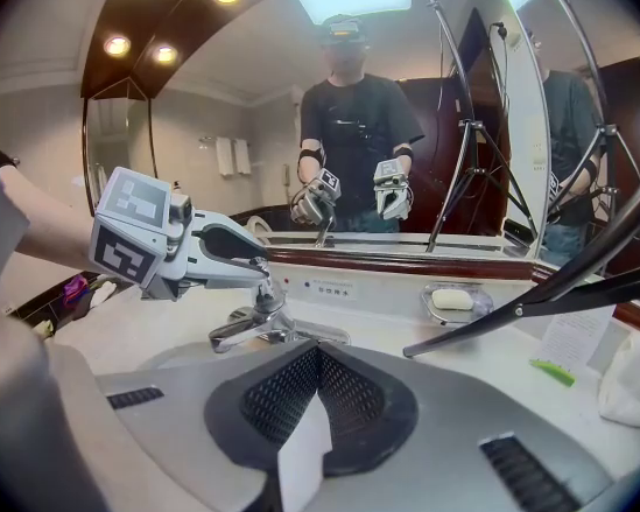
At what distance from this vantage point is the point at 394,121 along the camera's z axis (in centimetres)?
61.6

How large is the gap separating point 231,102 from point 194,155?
808 millimetres

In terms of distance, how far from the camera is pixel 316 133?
74.3 cm

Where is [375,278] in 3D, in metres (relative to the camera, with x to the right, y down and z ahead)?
(0.099, 0.040, 0.302)

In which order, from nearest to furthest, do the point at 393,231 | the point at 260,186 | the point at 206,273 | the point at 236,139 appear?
the point at 206,273
the point at 393,231
the point at 236,139
the point at 260,186

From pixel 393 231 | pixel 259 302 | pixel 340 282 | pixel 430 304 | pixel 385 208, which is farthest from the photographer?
pixel 393 231

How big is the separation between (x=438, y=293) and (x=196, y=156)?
6.151ft

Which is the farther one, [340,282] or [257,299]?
[340,282]

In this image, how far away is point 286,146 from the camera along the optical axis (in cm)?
170.9

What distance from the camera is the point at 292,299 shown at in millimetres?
406

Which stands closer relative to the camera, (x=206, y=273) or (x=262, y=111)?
(x=206, y=273)

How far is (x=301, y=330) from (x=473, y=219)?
102.8 centimetres

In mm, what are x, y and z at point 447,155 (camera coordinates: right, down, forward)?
(968, -757, 1051)

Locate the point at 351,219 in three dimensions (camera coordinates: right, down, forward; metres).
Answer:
(0.161, -0.184, 0.878)

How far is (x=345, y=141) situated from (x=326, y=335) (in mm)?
799

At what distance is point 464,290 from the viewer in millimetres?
216

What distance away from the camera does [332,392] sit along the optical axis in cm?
8.8

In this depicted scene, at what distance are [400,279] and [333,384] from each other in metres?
0.237

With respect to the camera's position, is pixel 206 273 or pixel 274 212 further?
pixel 274 212

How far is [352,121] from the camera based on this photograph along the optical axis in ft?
2.201

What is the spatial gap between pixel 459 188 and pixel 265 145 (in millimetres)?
2031

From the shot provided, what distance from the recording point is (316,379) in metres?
0.097

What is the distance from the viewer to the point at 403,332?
28.1 centimetres
